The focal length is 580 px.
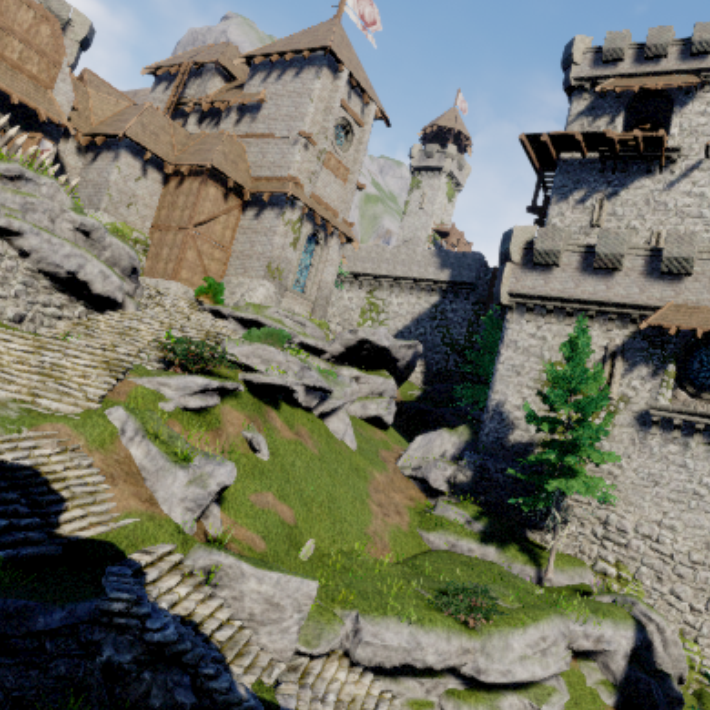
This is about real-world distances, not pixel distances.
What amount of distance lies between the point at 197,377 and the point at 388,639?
31.6ft

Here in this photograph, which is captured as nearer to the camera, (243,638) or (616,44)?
(243,638)

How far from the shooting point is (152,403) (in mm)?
18089

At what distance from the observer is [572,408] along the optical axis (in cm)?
2200

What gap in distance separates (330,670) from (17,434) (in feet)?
29.5

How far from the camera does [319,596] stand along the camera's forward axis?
52.5 feet

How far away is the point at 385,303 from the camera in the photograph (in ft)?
160

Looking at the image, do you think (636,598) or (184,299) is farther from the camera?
(184,299)

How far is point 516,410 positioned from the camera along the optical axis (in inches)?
1070

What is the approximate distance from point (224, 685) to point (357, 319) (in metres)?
40.2

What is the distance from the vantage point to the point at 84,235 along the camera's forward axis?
23.1 meters

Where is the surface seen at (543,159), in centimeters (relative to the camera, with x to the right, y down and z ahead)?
(1217, -1265, 3623)

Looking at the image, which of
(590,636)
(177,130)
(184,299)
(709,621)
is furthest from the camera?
(177,130)

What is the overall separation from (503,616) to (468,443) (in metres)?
11.9

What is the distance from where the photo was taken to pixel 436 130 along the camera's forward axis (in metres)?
79.4

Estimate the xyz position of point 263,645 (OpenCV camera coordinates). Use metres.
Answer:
(-2.04, 6.70, 13.88)

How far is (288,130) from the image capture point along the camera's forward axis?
3519 cm

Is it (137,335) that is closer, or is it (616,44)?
(137,335)

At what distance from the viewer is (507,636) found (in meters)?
16.1

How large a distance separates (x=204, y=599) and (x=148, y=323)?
1276 centimetres

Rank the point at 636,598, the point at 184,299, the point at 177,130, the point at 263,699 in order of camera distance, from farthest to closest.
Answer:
1. the point at 177,130
2. the point at 184,299
3. the point at 636,598
4. the point at 263,699

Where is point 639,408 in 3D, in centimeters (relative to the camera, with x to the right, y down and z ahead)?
(1259, 235, 2413)

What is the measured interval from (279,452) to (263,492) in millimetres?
2880
